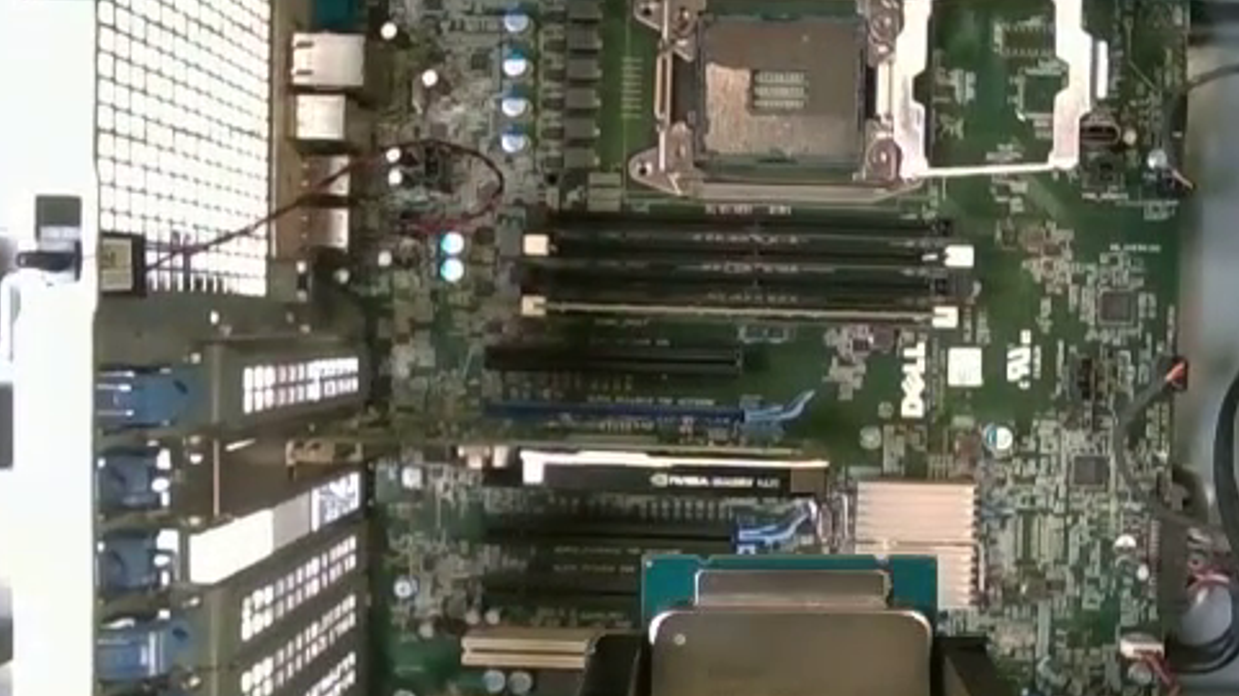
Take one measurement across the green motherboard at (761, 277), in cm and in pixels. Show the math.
Actual span: about 29.0 cm
Endpoints: (359, 277), (1175, 277)
Apparent span = 1175 - 359 = 816 px
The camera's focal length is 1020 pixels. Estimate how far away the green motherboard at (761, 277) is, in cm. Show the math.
Depth = focal length * actual span / apparent span = 1020 * 29.0 / 816 = 36.2 cm
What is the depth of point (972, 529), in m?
0.359
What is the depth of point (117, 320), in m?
0.238
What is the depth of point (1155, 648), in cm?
35.9
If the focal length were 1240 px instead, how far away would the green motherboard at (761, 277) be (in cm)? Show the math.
Depth = focal length * actual span / apparent span = 1240 * 29.0 / 816 = 44.1 cm
